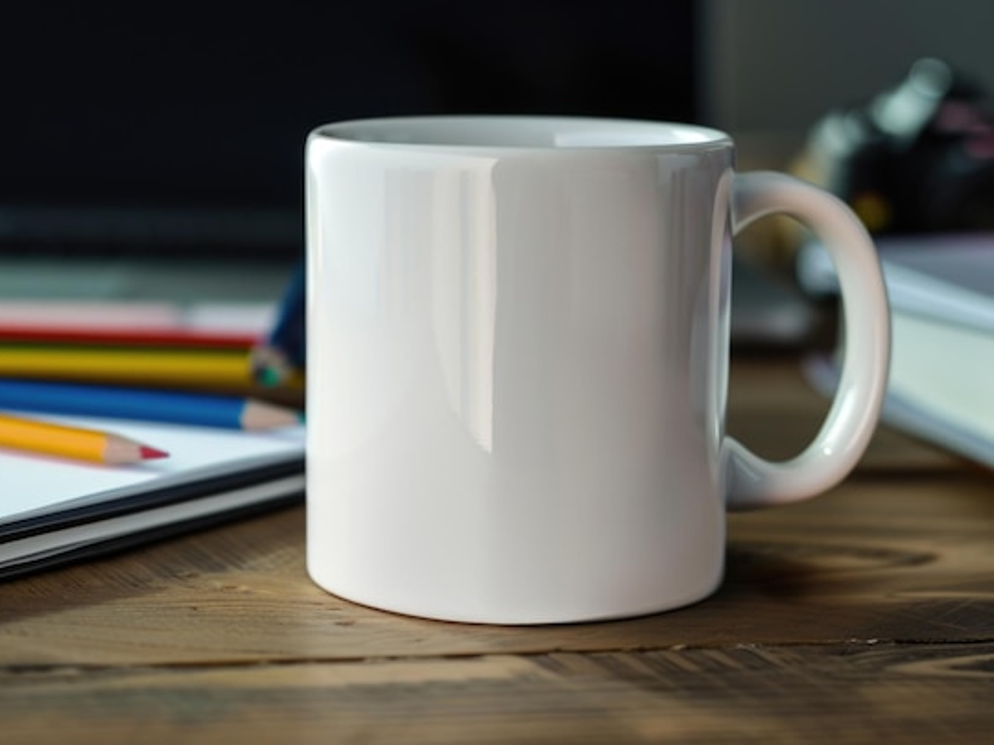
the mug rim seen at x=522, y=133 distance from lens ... 47.8 centimetres
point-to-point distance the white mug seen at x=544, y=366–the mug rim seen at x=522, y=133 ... 7.8 centimetres
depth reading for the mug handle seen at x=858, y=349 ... 44.9 centimetres
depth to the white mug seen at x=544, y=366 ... 41.7 centimetres
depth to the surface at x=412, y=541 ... 42.7 centimetres
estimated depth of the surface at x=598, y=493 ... 42.3 centimetres
